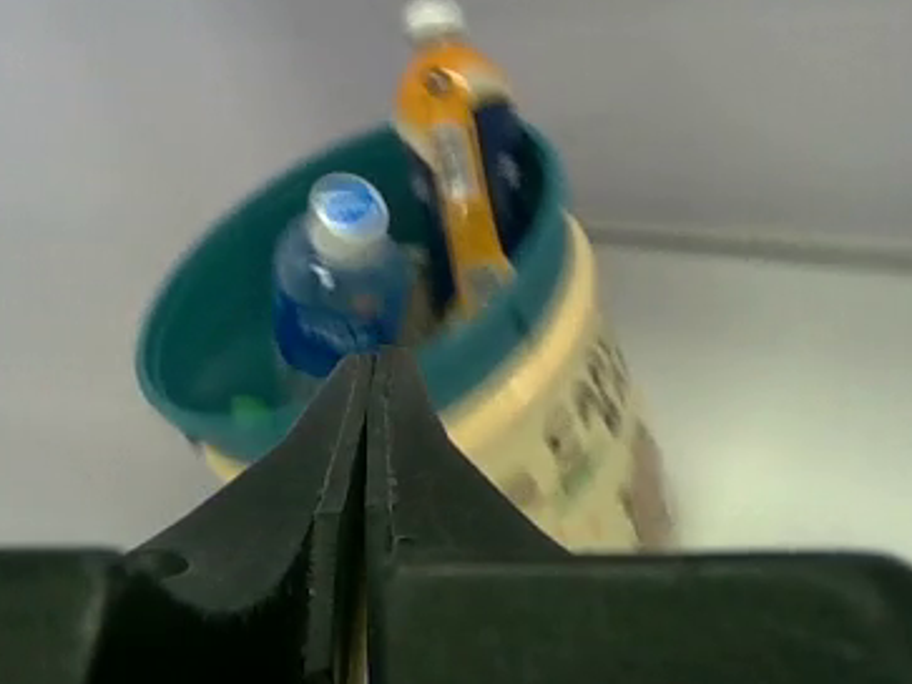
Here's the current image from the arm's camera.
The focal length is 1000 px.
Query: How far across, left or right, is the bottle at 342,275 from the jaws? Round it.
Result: Just about 1 in left.
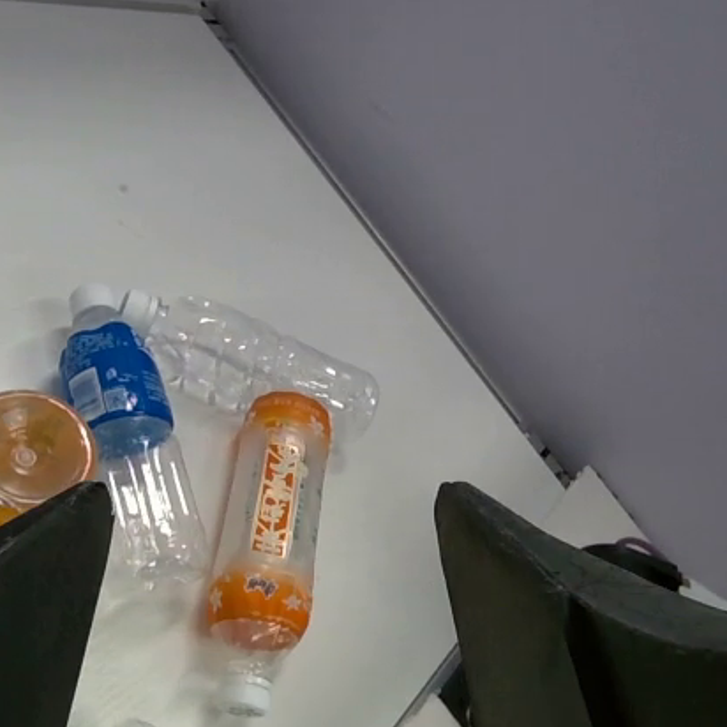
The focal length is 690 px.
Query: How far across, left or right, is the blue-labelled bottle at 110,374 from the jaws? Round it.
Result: Just about 4 in left.
